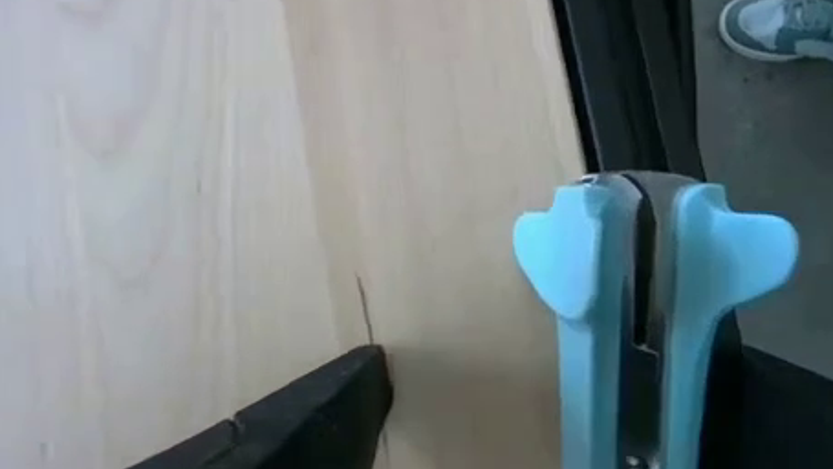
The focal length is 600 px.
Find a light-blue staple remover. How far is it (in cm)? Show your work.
Pixel: (643, 257)
Opposite edges: (639, 172), (699, 435)
Size in the image = √((699 - 639)² + (435 - 172)²) = 270 px
Actual size ≈ 4.1 cm
Depth = focal length × actual size / size in the image = 600 × 4.1 / 270 = 9.1 cm
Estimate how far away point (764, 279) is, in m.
0.078
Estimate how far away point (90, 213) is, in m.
0.106
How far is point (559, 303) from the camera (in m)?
0.087
